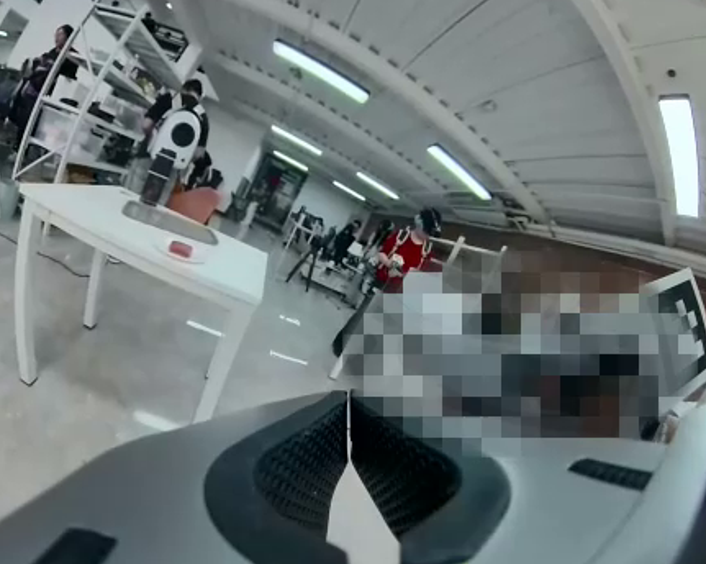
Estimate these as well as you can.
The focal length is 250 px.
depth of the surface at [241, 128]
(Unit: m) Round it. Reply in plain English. The depth of the surface at [241, 128] is 4.7 metres.
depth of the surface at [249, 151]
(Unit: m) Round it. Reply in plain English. The depth of the surface at [249, 151] is 4.9 metres.
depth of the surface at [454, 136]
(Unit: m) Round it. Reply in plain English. The depth of the surface at [454, 136] is 2.6 metres.
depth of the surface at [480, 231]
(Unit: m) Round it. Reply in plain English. The depth of the surface at [480, 231] is 4.4 metres.
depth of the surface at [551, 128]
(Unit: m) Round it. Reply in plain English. The depth of the surface at [551, 128] is 1.8 metres.
